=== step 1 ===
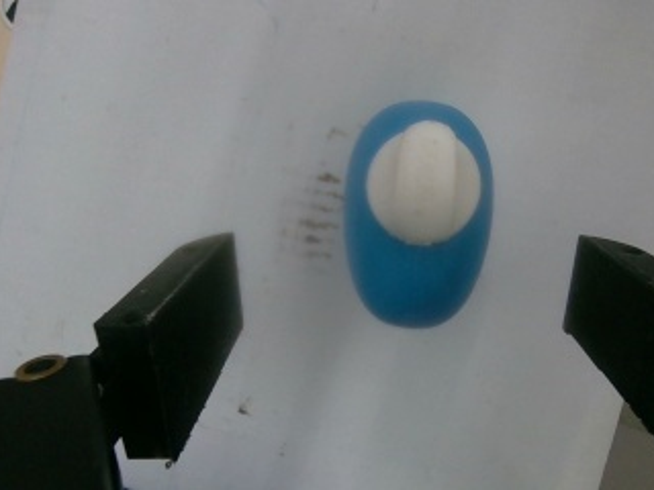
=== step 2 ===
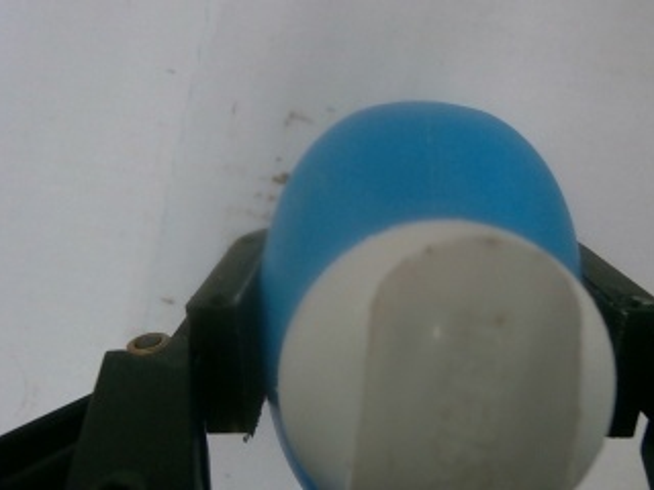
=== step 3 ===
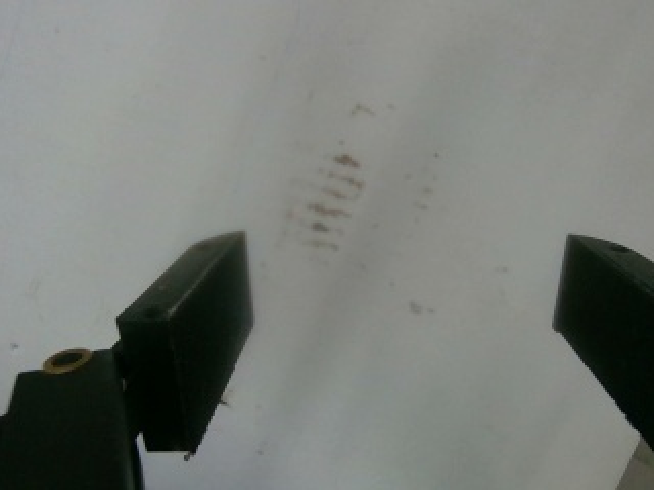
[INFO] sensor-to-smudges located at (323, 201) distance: 285 millimeters.
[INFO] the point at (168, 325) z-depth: 70 millimeters.
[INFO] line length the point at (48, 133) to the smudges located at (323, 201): 193 millimeters.
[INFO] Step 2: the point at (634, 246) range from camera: 224 millimeters.
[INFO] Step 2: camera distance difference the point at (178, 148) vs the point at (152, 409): 184 millimeters.
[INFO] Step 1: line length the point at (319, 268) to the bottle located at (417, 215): 202 millimeters.
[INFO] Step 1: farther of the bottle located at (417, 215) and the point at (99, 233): The point at (99, 233).
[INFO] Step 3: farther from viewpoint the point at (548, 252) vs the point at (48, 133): The point at (48, 133).
